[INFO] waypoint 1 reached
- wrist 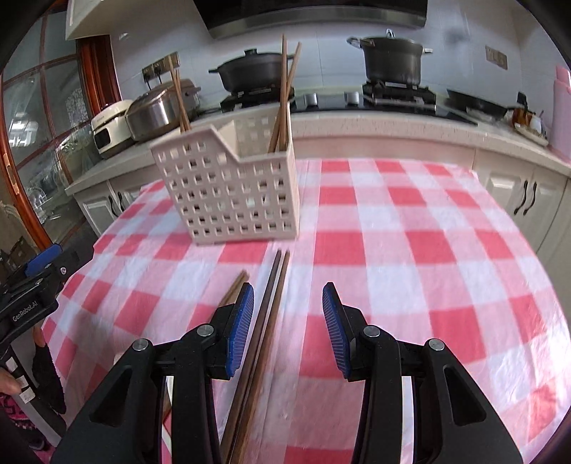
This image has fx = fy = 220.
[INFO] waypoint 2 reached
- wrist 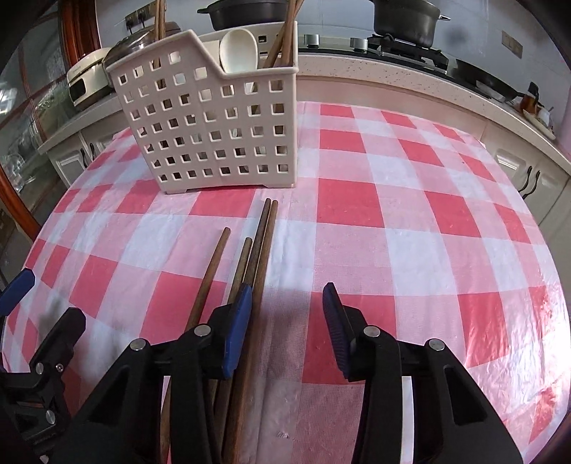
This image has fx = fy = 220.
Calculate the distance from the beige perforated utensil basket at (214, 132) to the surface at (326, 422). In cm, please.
21.1
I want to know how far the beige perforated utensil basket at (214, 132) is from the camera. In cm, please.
15.3
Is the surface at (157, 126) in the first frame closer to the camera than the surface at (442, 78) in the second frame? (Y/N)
N
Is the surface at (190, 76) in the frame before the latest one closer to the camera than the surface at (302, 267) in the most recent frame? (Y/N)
N
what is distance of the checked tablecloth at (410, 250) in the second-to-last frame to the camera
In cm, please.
22.3
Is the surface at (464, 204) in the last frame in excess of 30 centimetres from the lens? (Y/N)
N
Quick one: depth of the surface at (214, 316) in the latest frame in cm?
8.6
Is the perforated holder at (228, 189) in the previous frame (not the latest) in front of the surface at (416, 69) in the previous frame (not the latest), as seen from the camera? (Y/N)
Y
